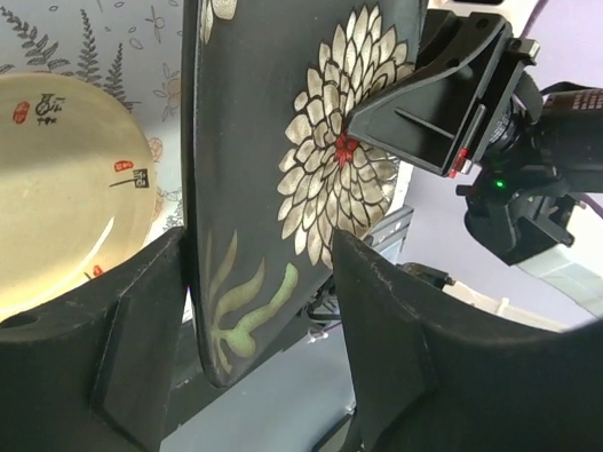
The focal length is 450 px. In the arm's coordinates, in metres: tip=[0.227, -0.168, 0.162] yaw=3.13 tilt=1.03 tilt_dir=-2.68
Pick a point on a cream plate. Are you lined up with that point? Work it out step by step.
Cream plate: pixel (33, 176)
Spot straight below the gripper: (225, 221)
Offset right in the image ≈ -0.002 m
Offset up in the image ≈ -0.017 m (as if seen from straight overhead; perspective puts the point's pixel above the landing spot)
Image right, in the arm's axes = (cos(yaw), sin(yaw)) = (cos(3.13), sin(3.13)) = (-1.000, 0.012)
Image up, in the arm's axes = (-sin(yaw), cos(yaw)) = (-0.012, -1.000)
Move = offset right × image right + offset up × image up = -0.002 × (-1.000, 0.012) + (-0.017) × (-0.012, -1.000) = (0.002, 0.017) m
Target = tip + move = (0.227, -0.168) + (0.002, 0.017) = (0.229, -0.151) m
Distance to move = √(0.002² + 0.017²) = 0.017 m
Lined up (within 0.02 m)? 0.017 < 0.02, so yes
